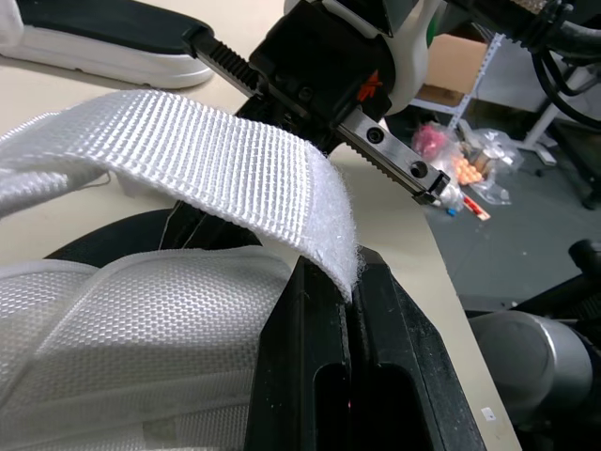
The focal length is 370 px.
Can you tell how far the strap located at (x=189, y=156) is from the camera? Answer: 6.4 centimeters
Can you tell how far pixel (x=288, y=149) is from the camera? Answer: 7.5 centimeters
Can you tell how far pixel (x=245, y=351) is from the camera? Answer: 8.3 centimeters
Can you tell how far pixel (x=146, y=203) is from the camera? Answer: 18.8 centimeters
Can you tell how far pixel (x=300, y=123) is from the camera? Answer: 13.4 centimeters
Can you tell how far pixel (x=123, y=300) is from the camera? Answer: 8.6 centimeters
